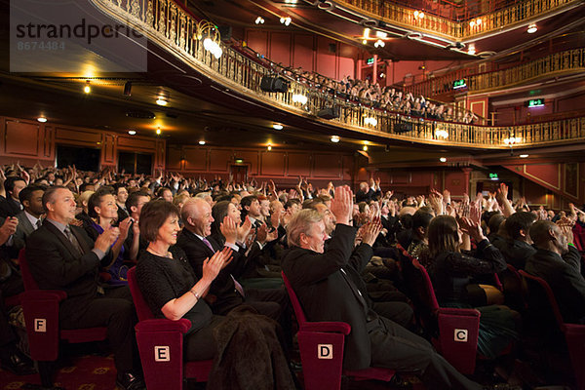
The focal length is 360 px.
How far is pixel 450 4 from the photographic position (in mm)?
14328

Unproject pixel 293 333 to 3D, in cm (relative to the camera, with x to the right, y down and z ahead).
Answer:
(1, 111, 288)

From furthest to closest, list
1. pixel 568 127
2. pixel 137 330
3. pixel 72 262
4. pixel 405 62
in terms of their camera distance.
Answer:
pixel 405 62
pixel 568 127
pixel 72 262
pixel 137 330

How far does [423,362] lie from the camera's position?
5.98 ft

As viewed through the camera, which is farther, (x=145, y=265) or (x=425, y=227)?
(x=425, y=227)

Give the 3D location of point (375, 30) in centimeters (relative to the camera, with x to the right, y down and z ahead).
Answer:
(296, -582, 1276)

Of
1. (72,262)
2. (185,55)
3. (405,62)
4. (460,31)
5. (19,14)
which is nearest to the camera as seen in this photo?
(72,262)

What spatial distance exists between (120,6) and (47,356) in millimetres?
3782

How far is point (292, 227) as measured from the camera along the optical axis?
2.07 meters

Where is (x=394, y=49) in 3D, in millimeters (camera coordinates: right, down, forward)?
(4061, -5810, 14344)

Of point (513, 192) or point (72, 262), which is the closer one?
point (72, 262)

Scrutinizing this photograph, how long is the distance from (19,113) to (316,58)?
32.9 ft

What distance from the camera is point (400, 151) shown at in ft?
47.6

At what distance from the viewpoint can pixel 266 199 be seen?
4844 millimetres

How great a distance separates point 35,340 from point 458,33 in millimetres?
15655

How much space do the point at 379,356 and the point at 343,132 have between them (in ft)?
30.6

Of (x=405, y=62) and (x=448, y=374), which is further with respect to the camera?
(x=405, y=62)

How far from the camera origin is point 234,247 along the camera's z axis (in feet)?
7.96

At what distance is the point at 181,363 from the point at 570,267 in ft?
7.68

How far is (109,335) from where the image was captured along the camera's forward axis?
207 centimetres

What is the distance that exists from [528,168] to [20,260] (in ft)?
47.7

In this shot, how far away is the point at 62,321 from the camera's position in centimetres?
210

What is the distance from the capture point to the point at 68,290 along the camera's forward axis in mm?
2141
